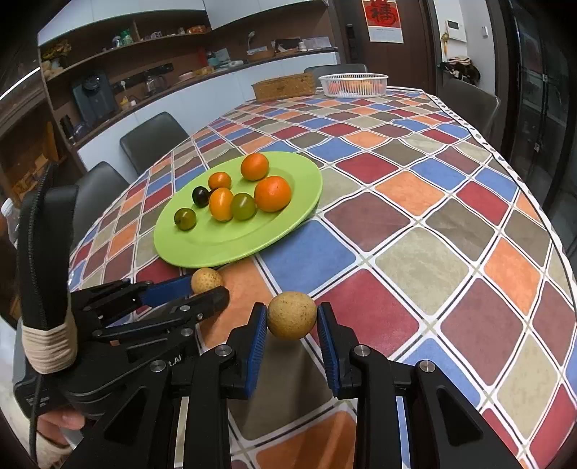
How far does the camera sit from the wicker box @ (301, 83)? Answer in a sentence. The z-distance from the camera to the wicker box @ (301, 83) is 71.8 centimetres.
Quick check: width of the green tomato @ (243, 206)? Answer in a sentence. The real-world width of the green tomato @ (243, 206) is close to 2.7 centimetres.
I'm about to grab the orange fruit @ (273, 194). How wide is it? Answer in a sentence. Width-wise, the orange fruit @ (273, 194) comes in at 3.9 centimetres.
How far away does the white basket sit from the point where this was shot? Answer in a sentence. The camera's distance to the white basket comes out to 59.6 centimetres.
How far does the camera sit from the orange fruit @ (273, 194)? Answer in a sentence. Looking through the camera, the orange fruit @ (273, 194) is about 21.7 centimetres away.
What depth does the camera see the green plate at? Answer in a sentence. The green plate has a depth from the camera of 22.3 centimetres.
